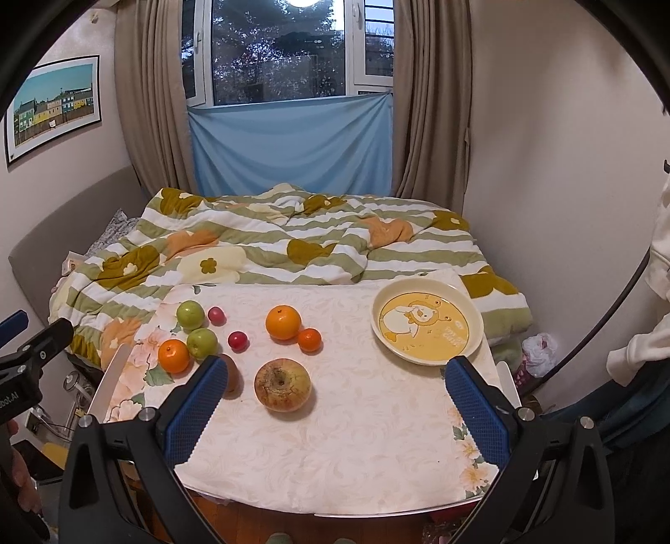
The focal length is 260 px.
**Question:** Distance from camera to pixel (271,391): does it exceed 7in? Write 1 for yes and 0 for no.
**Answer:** 1

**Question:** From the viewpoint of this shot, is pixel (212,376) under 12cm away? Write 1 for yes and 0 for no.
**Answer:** 1

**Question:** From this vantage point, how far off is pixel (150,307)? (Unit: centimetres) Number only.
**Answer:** 73.5

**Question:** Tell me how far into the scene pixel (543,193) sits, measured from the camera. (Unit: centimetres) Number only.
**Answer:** 66.0

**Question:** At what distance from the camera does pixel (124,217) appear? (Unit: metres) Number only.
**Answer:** 1.129

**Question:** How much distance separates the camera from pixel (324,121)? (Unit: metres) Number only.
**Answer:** 1.327

